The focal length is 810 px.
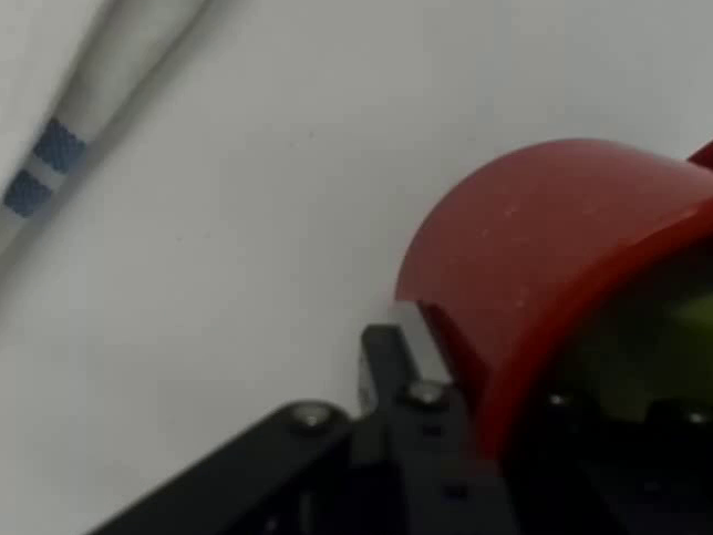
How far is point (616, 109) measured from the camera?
0.857 feet

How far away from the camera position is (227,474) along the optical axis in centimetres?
10.8

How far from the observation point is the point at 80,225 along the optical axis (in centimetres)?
21.4

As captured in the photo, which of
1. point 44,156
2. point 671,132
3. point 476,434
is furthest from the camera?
point 671,132

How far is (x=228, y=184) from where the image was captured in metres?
0.226

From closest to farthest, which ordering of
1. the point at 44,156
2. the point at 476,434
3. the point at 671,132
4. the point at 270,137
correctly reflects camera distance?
1. the point at 476,434
2. the point at 44,156
3. the point at 270,137
4. the point at 671,132

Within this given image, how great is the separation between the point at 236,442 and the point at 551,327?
0.050 metres

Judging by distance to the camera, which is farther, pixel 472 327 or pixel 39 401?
pixel 39 401

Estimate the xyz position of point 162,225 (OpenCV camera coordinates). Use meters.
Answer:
(-0.054, -0.012, 0.222)

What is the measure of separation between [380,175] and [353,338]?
0.164 feet

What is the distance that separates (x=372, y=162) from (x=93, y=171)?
79 millimetres

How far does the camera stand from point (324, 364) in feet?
0.811

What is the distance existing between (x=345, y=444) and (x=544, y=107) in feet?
0.539

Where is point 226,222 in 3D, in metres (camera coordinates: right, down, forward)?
(-0.037, -0.013, 0.228)

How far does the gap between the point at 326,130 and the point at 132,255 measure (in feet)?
0.214

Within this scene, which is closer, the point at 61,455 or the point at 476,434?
the point at 476,434

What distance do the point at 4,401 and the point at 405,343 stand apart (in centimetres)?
12.6

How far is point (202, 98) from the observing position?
21.9 centimetres

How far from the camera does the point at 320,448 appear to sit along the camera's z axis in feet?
0.374

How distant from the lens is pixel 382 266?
24.7cm

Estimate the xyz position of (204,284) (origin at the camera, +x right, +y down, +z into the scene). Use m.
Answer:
(-0.044, 0.005, 0.229)

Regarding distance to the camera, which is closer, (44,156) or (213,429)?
(44,156)

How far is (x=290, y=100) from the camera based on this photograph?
0.227 metres
